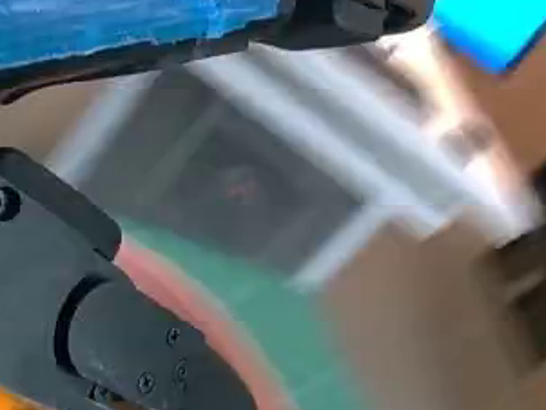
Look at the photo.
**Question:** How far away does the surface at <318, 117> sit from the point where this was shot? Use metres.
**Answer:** 1.119 metres.

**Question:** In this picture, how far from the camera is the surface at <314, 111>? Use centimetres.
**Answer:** 111.7 centimetres.

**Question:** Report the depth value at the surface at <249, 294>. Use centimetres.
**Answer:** 54.1 centimetres.

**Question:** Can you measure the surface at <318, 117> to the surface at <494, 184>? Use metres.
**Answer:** 0.349 metres.

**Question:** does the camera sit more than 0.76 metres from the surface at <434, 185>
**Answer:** Yes.

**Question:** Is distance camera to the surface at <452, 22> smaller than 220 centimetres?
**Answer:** Yes.

